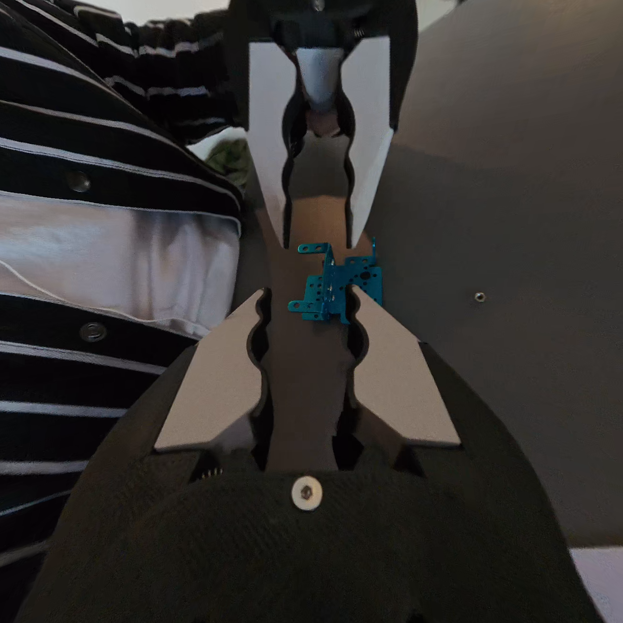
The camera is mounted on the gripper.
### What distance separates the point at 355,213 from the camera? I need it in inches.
~5.9 inches

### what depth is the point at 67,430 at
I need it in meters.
~0.161 meters

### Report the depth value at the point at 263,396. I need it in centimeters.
~7.4 centimeters

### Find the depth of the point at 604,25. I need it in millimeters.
~171 millimeters

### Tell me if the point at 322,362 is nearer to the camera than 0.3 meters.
yes

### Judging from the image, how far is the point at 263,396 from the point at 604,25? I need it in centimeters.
~31.0 centimeters

